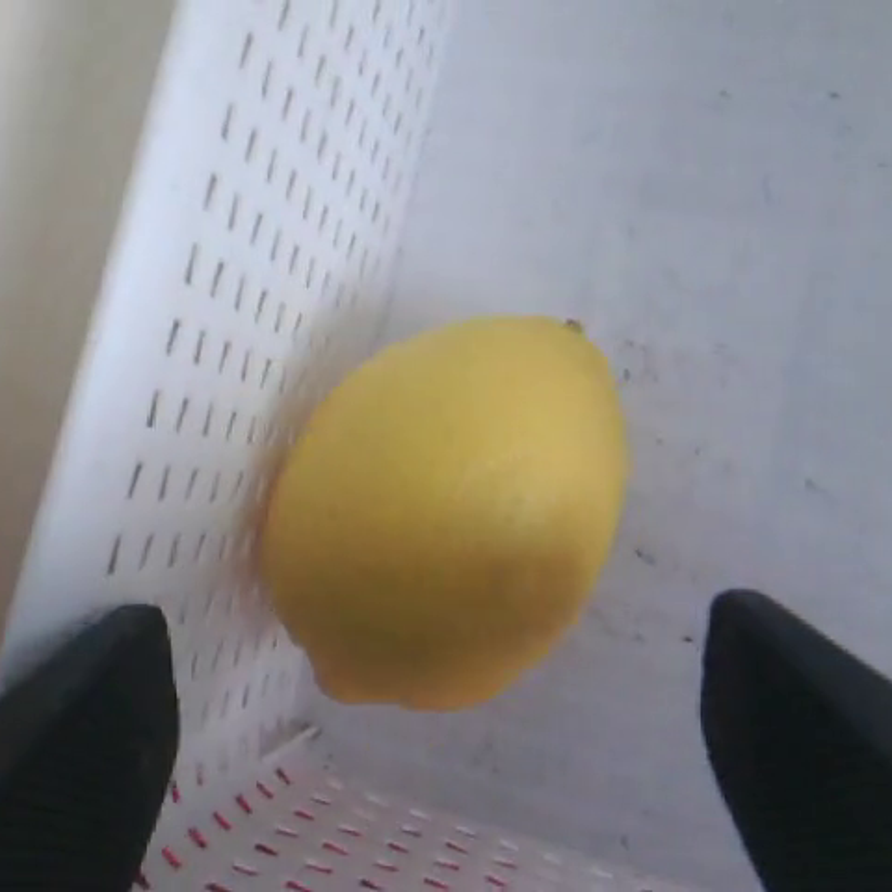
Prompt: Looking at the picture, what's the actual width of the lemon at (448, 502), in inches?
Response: 2.2 inches

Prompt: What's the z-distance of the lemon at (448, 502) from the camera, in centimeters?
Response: 13.2 centimeters

